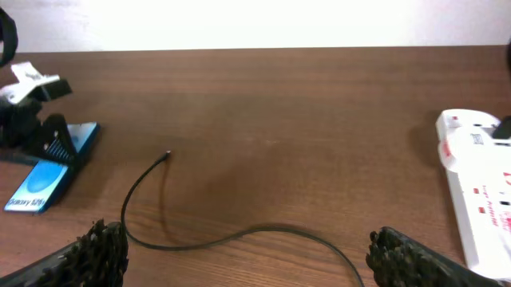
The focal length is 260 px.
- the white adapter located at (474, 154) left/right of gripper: Right
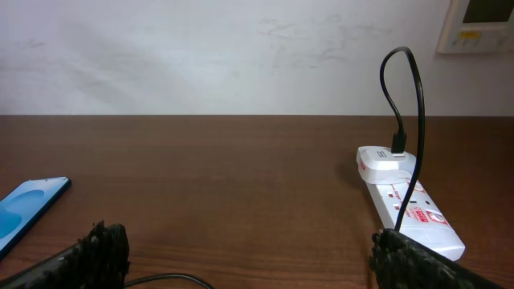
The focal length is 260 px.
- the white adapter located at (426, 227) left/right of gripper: Right
